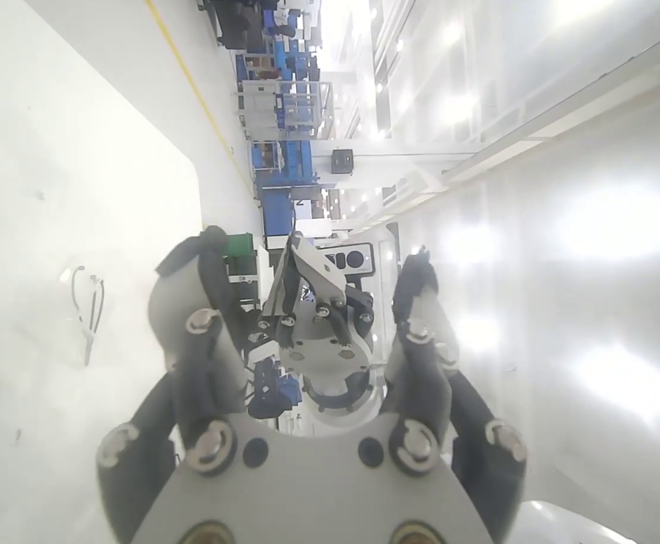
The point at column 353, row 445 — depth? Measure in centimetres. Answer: 6.8 cm
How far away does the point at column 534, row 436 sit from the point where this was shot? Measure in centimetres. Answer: 376.4 cm
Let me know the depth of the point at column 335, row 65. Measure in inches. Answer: 227.1 in
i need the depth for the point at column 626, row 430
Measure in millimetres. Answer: 2643 mm
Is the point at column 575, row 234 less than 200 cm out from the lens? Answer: No
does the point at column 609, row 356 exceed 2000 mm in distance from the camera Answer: Yes
